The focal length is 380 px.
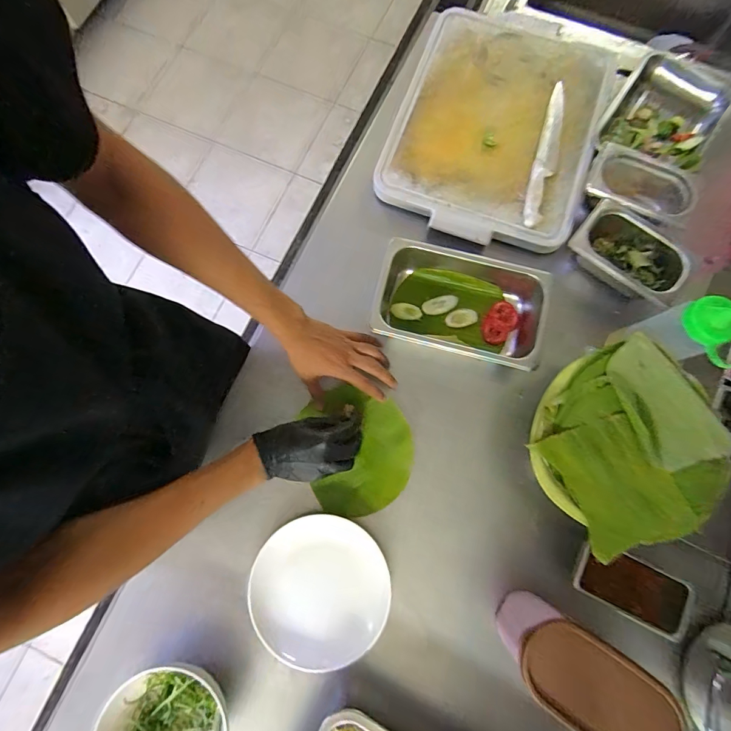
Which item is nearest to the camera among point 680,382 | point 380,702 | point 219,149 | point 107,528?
point 107,528

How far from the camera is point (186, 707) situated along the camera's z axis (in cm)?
50.7

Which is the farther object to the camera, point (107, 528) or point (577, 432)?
point (577, 432)

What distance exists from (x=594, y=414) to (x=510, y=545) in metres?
0.23

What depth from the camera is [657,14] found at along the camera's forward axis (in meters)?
1.09

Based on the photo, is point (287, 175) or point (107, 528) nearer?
point (107, 528)

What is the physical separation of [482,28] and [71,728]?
51.40 inches

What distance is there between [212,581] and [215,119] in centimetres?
214.4

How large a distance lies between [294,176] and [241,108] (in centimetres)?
59.0

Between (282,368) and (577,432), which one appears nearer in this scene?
(577,432)

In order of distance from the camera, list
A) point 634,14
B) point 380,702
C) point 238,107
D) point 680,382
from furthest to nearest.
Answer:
1. point 238,107
2. point 634,14
3. point 380,702
4. point 680,382

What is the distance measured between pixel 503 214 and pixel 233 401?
1.781 ft

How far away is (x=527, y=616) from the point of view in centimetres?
52.5

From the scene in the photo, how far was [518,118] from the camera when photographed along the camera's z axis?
0.68 metres

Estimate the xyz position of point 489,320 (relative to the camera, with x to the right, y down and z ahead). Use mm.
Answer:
(205, -74, 633)

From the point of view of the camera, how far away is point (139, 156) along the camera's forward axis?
37.6 cm

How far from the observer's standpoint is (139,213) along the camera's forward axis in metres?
0.41

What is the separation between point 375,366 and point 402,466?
15.8 cm

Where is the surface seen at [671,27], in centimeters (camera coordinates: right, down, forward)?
(87.8, -97.0, 109.9)

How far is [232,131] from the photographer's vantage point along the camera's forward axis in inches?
77.01

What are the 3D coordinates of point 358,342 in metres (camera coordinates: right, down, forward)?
(-0.011, -0.035, 0.577)

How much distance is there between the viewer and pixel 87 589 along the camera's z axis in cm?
34.4

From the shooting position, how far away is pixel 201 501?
43.1cm
